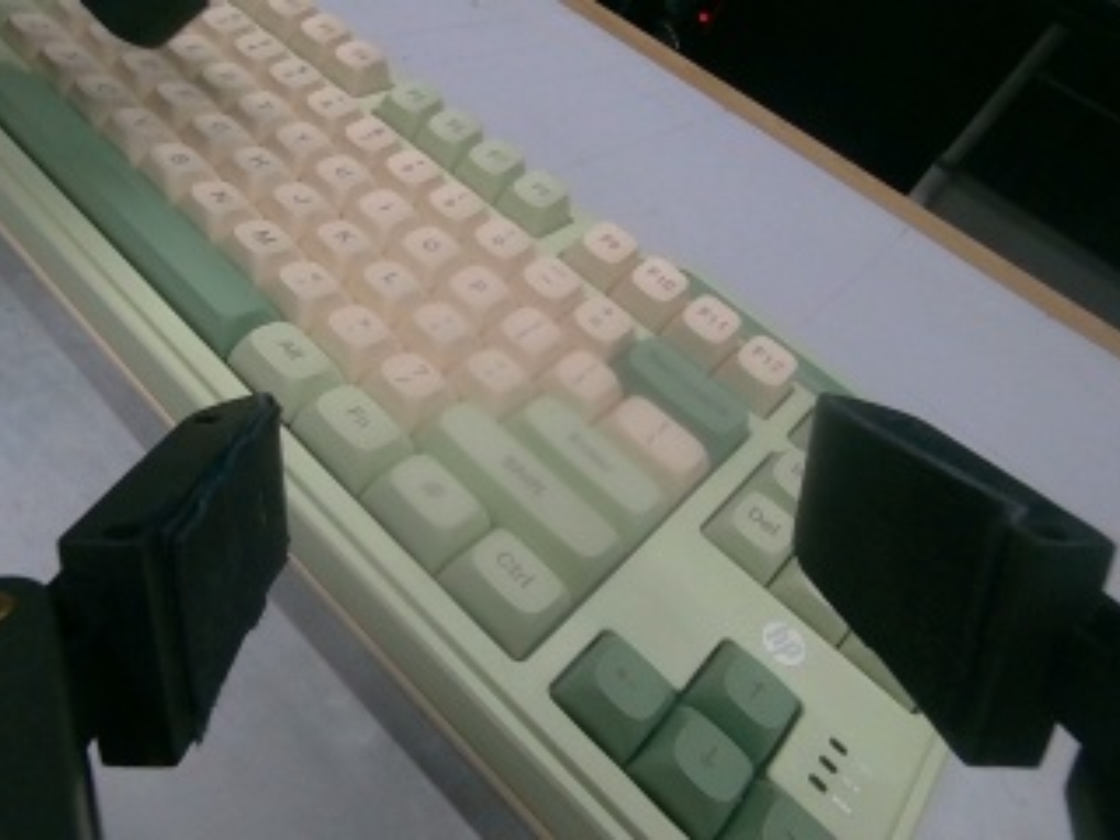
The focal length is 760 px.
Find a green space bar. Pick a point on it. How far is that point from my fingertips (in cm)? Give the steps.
Where the fingertips would meet: pixel (541, 464), depth ≈ 11.2 cm
Green space bar: pixel (180, 264), depth ≈ 18.1 cm
Forward = object depth - fingertip depth = 18.1 - 11.2 = 6.9 cm
Right of the fingertips ≈ -8.0 cm
Down from the fingertips ≈ -4.4 cm
Distance = √(forward² + right² + down²) = √(6.9² + (-8.0)² + (-4.4)²) = 11.4 cm
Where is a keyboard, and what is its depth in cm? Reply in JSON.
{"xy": [295, 236], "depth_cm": 20.4}
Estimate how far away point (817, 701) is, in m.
0.16
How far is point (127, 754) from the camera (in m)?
0.07
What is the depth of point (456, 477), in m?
0.17
